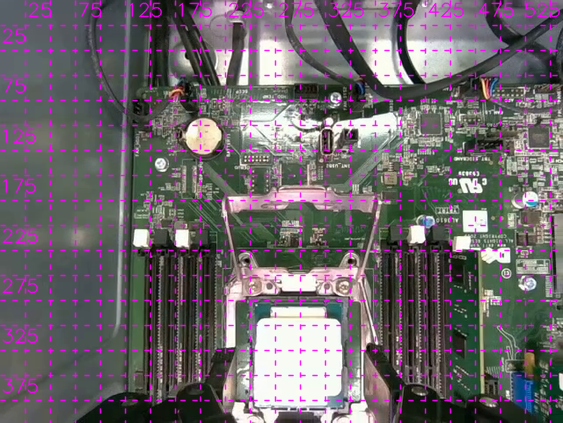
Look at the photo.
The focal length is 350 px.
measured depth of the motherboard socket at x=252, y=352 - 17.9cm
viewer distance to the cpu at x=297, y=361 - 17.4cm
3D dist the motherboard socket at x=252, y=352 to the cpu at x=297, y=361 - 2.3cm
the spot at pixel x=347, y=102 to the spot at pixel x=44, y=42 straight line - 13.9cm
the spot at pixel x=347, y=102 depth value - 19.0cm
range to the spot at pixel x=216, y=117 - 19.1cm
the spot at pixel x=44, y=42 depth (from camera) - 12.7cm
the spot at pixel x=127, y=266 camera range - 18.5cm
